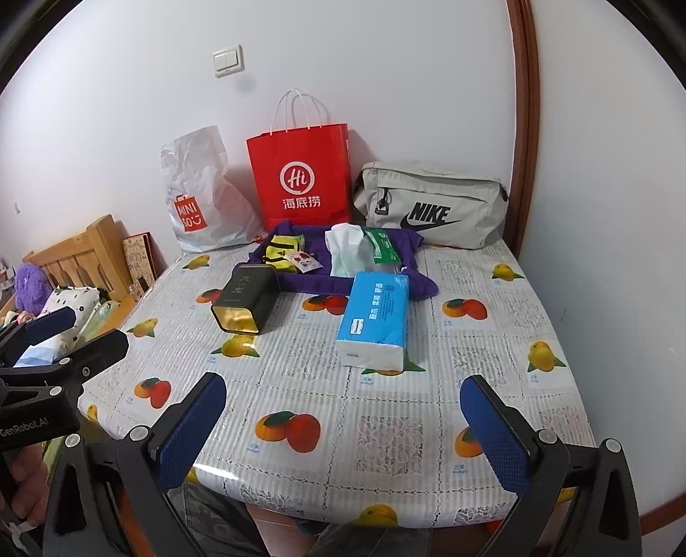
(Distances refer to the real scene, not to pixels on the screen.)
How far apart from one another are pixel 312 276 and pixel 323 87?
508 mm

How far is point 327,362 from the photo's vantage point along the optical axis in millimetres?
387

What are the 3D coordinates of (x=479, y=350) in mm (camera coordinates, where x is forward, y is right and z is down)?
(375, 208, 107)

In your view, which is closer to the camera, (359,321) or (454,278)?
(359,321)

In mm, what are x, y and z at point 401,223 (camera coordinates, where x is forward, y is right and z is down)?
(623, 136, -129)

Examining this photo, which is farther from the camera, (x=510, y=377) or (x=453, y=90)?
(x=453, y=90)

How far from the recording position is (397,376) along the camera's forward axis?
35.4 cm

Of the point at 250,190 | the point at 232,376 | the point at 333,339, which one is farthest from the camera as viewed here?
the point at 250,190

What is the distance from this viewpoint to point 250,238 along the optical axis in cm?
70.6

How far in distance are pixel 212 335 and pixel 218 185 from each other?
0.364 m

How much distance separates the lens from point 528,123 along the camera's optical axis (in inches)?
21.30

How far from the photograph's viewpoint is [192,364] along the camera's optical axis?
388 mm

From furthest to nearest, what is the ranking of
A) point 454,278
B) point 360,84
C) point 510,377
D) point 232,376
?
point 360,84, point 454,278, point 232,376, point 510,377

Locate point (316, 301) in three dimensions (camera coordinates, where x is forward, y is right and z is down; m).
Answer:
(0.500, -0.049, 0.041)

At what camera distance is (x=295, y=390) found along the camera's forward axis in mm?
346

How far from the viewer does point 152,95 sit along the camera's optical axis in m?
0.580

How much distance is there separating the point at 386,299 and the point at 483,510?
313mm

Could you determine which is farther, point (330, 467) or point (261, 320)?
point (261, 320)

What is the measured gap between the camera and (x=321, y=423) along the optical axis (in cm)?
30.6

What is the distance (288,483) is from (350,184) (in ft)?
2.203

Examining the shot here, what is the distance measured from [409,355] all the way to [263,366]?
217 mm

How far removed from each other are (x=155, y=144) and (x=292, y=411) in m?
0.915

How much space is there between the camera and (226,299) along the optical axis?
422 mm
